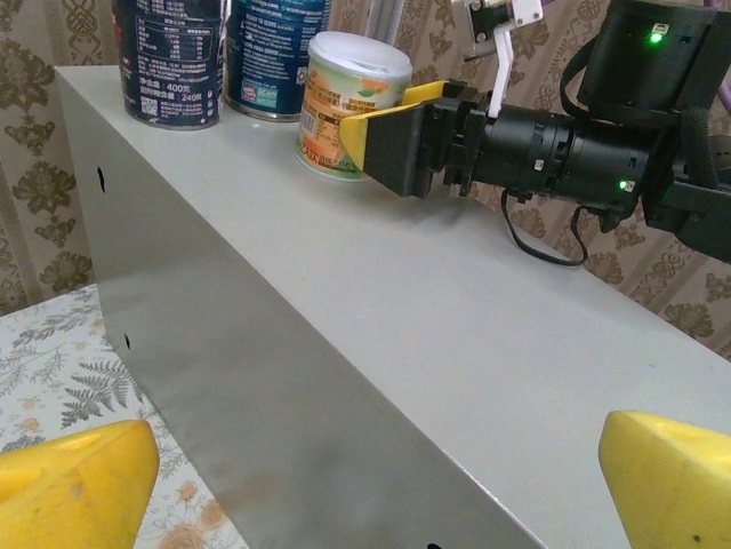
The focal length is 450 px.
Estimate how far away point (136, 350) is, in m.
0.50
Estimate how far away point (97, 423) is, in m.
0.50
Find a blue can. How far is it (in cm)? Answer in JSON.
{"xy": [171, 46], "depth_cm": 30.1}
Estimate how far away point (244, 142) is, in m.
0.35
